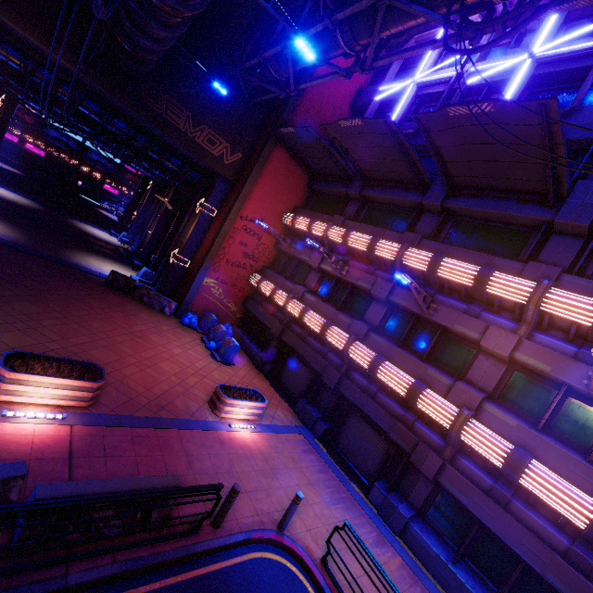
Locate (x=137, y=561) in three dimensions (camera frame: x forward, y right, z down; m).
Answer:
(5.42, -2.90, 4.83)

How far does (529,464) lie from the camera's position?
7.94 m

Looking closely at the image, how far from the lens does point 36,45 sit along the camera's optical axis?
1342 cm

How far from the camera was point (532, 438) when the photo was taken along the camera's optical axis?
27.8 feet

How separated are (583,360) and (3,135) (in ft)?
170

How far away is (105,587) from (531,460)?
10024 mm

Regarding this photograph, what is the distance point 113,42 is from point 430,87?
1498 cm

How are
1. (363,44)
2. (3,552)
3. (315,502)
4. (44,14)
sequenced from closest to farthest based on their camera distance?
(3,552)
(315,502)
(363,44)
(44,14)

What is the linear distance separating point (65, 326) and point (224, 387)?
645cm

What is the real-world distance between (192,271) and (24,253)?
27.7 feet

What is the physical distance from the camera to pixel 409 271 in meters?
13.0

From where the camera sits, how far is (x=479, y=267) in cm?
1055

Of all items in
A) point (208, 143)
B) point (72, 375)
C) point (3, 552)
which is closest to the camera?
point (3, 552)

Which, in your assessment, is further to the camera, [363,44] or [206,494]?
[363,44]

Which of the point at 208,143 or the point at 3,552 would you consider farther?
the point at 208,143

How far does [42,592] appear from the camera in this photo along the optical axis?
4418 millimetres

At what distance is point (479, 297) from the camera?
10.8m

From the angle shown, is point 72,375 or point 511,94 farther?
point 511,94

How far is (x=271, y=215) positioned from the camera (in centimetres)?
1980

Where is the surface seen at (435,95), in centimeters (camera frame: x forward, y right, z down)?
(1555, 727, -1052)

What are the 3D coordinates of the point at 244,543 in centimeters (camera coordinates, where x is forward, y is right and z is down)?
(696, -123, 579)

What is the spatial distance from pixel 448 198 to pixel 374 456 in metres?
11.2

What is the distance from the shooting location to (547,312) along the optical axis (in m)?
8.98
